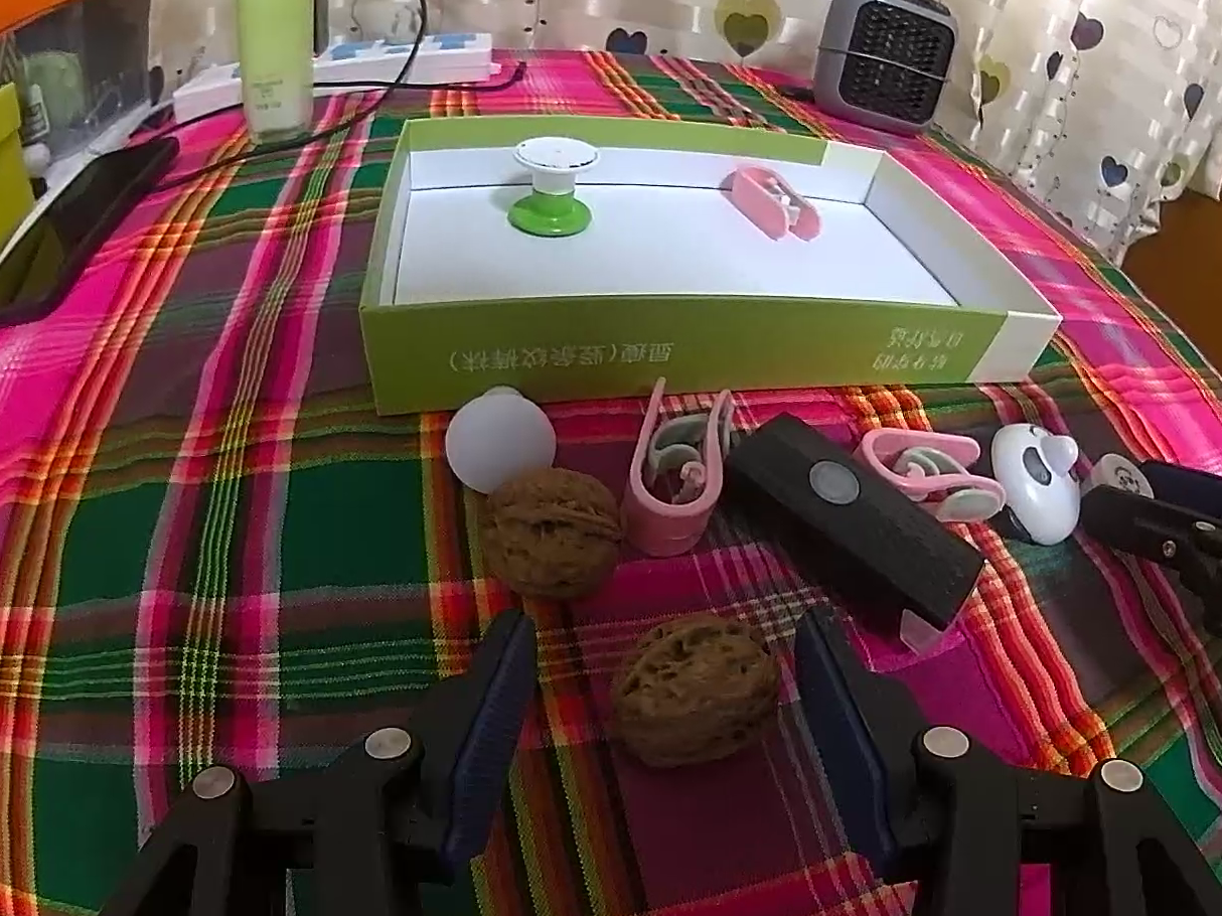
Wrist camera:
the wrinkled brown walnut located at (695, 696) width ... 29 mm
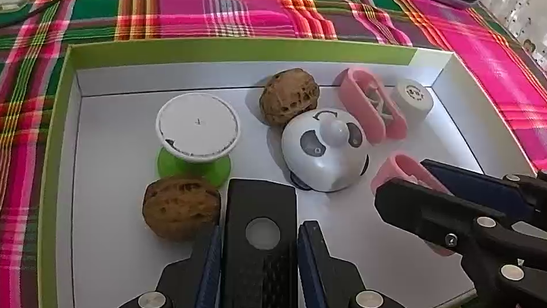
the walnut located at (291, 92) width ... 30 mm
